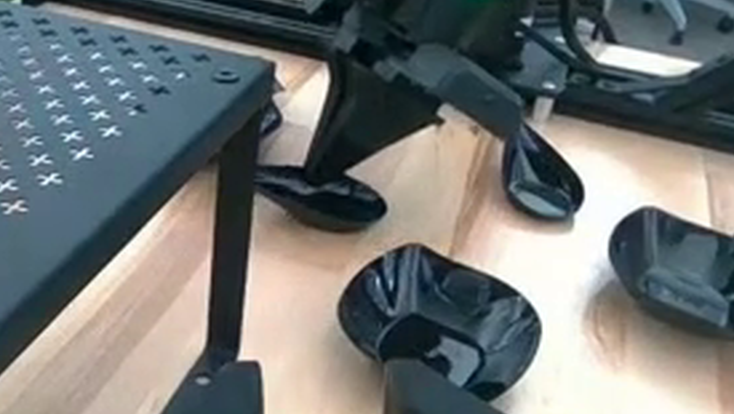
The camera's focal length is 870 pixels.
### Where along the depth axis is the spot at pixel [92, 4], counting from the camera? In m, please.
Looks like 0.712 metres.

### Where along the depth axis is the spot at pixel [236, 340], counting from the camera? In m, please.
Looks like 0.363 metres.

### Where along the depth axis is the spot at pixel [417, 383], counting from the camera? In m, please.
Looks like 0.097 metres.

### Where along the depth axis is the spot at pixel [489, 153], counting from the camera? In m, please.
Looks like 0.585 metres.

